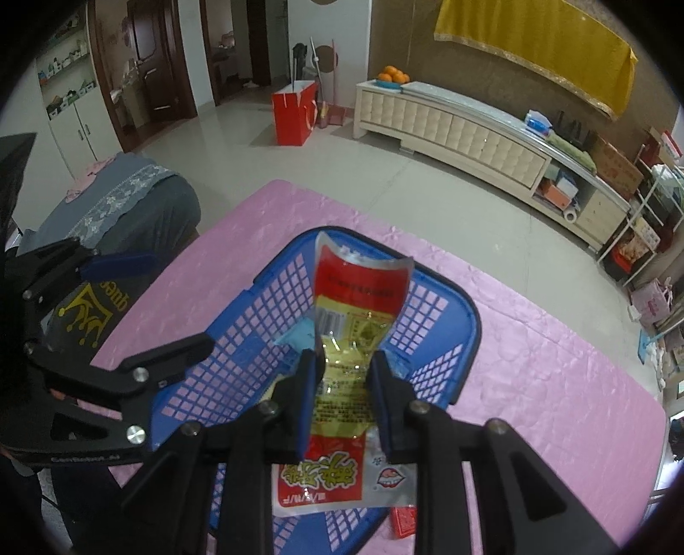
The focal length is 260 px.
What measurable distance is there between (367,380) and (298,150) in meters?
1.57

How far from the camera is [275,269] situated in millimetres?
218

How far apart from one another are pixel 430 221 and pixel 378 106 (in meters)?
0.80

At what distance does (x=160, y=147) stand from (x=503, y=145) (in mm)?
2558

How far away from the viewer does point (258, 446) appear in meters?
0.06

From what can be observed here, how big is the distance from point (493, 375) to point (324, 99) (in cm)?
208.7

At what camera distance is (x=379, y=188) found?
118.6 centimetres

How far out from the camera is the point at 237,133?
1.59 metres

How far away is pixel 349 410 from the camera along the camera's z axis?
0.11m

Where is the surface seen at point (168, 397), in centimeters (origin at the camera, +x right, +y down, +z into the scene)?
(-13.5, 8.3, 15.7)

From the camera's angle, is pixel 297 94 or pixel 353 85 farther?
pixel 353 85

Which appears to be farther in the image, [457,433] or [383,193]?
[383,193]

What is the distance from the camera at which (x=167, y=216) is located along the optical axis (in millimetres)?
541

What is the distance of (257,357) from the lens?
0.26 metres

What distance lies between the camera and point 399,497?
8.4 cm

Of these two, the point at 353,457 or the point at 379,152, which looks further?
the point at 379,152

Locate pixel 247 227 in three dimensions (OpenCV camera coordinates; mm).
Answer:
(-161, -106, 414)
